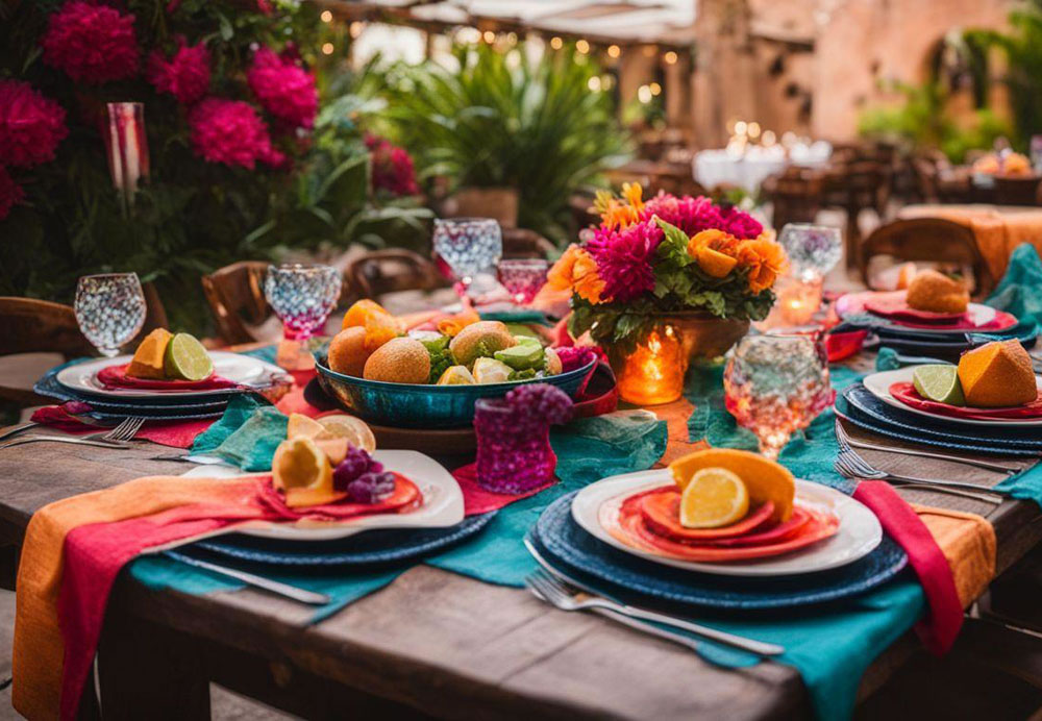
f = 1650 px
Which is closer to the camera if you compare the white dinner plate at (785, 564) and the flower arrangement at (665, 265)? the white dinner plate
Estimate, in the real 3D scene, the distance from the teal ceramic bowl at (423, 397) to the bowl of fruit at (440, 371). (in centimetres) 10.9cm
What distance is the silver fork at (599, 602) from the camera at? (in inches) 52.2in
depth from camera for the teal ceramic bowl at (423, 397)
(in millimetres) 1692mm
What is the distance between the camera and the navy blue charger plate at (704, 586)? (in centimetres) 134.6cm
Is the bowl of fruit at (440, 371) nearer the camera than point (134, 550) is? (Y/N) N
